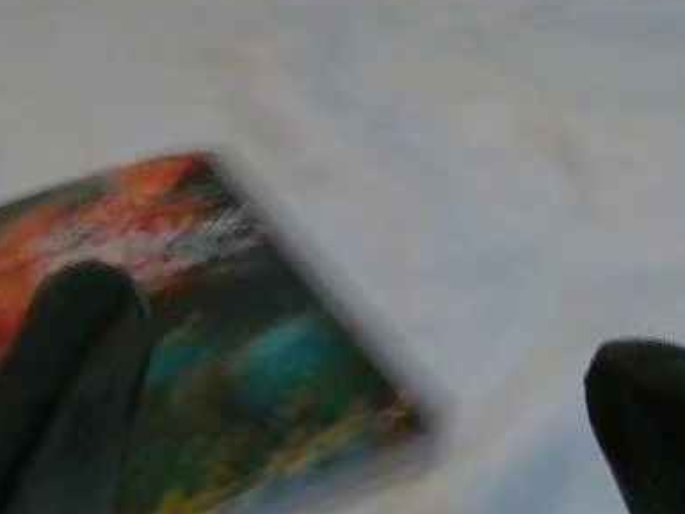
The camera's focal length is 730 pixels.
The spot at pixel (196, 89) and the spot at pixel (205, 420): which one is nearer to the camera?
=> Looks like the spot at pixel (205, 420).
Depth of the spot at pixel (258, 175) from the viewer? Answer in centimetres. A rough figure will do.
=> Looks like 33 centimetres.
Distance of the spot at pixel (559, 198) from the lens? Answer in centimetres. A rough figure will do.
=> Somewhere near 30 centimetres.
